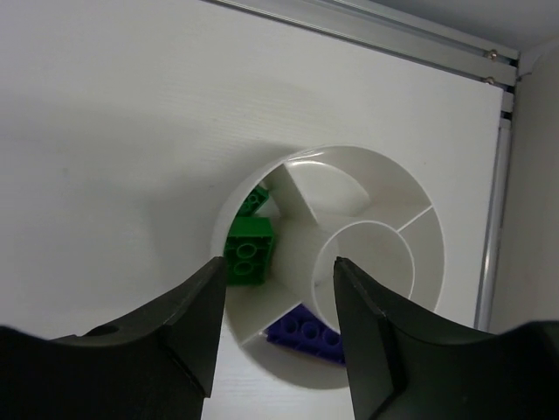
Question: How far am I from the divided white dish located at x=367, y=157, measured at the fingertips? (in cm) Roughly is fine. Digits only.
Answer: 11

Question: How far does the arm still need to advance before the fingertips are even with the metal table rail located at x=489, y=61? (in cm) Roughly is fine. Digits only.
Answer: 27

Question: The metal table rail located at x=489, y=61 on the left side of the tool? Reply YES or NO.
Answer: NO.

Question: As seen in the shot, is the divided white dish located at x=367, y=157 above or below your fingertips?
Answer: Above.

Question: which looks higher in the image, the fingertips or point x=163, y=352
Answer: The fingertips.

